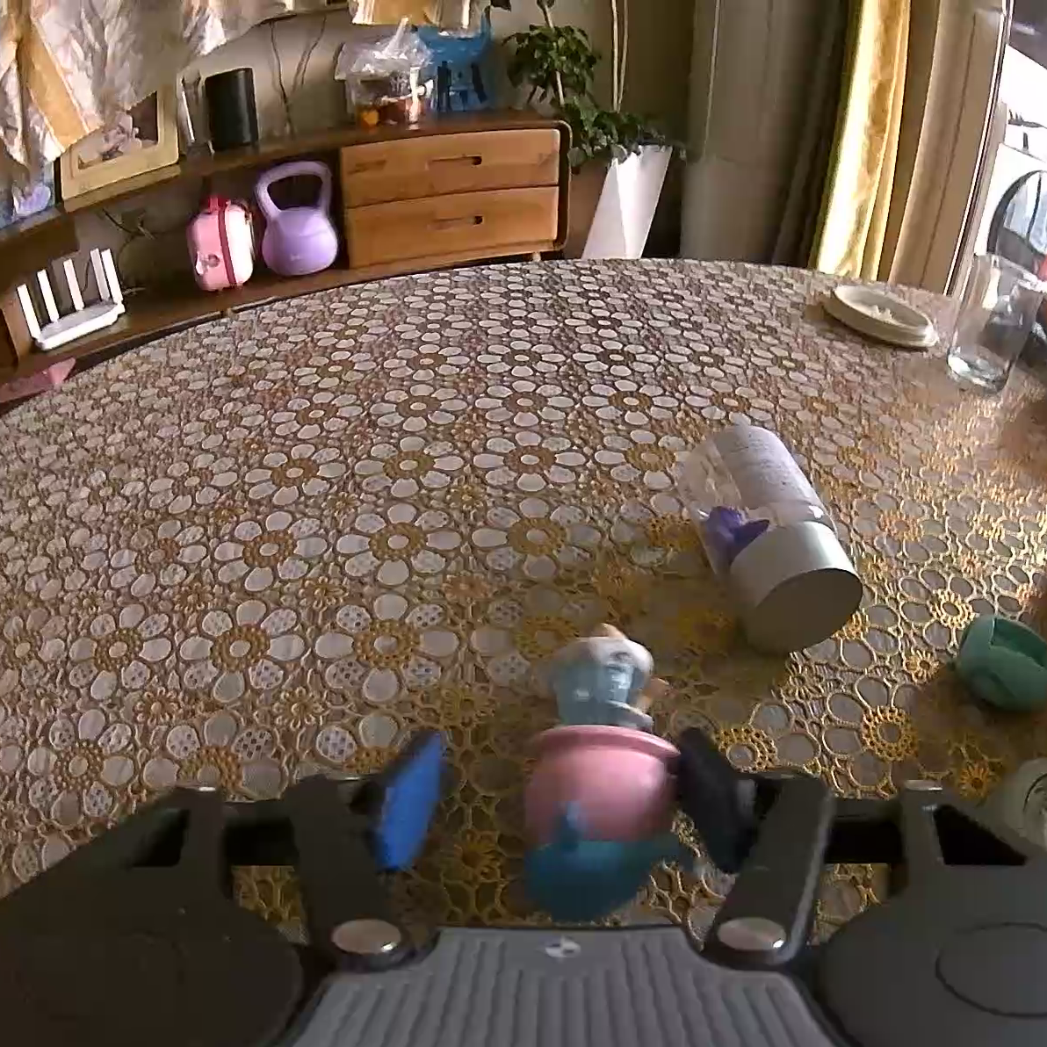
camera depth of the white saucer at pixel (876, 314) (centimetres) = 37.3
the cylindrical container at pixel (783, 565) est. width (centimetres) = 3.9
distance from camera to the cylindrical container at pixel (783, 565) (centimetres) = 17.3
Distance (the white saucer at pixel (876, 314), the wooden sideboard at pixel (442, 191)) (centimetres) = 121.6
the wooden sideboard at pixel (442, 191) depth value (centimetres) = 125.7
